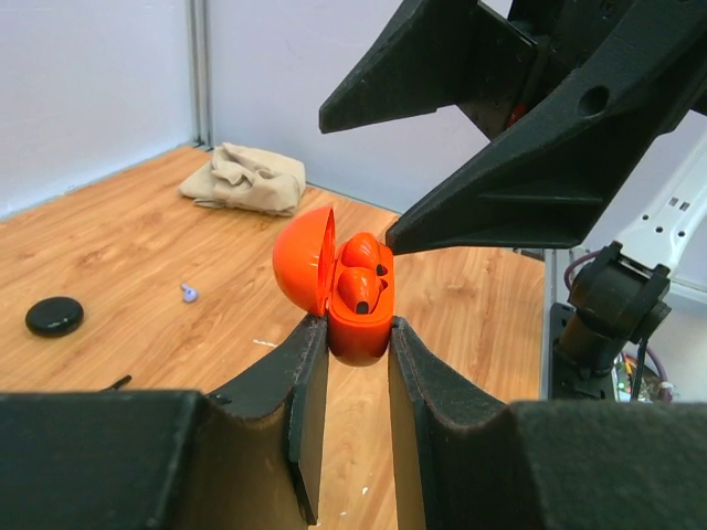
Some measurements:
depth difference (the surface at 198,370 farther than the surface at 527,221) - 25.3 centimetres
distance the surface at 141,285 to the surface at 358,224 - 33.7 centimetres
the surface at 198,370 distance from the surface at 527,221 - 36.0 centimetres
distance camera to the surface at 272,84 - 82.4 centimetres
